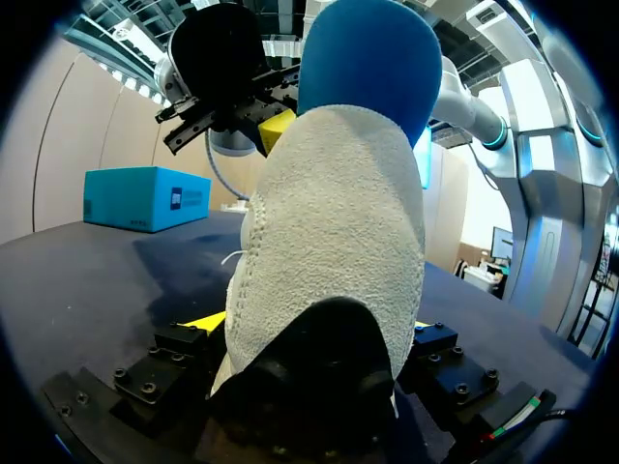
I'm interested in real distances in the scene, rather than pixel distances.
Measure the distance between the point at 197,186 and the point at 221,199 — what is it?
1948mm

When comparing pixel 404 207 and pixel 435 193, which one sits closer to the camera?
pixel 404 207

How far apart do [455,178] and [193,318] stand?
10.045ft

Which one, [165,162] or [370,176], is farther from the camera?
[165,162]

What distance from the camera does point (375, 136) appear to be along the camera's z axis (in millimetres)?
62

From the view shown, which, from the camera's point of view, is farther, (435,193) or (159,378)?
(435,193)

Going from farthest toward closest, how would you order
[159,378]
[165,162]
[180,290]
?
1. [165,162]
2. [180,290]
3. [159,378]

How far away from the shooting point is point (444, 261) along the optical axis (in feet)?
7.779

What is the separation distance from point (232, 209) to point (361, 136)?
1.824m

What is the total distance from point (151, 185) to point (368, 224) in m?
0.438

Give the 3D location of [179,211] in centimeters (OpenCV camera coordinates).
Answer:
(-33.5, -6.6, 45.7)

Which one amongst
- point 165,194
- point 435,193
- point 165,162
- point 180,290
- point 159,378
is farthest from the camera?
point 435,193

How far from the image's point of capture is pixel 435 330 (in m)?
0.072

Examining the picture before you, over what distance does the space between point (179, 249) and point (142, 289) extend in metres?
0.148

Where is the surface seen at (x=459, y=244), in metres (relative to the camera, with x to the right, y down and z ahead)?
(2.233, 0.110, 2.407)

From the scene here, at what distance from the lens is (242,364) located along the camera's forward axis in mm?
52

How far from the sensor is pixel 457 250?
241.2 centimetres

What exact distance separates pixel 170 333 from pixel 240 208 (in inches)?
72.15

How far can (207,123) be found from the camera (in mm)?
120

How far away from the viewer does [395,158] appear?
6.2cm

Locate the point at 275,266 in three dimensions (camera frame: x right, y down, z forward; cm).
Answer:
(-0.9, 0.8, 5.6)

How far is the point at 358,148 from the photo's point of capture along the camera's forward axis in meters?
0.061

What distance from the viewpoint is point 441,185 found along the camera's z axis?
213.4cm
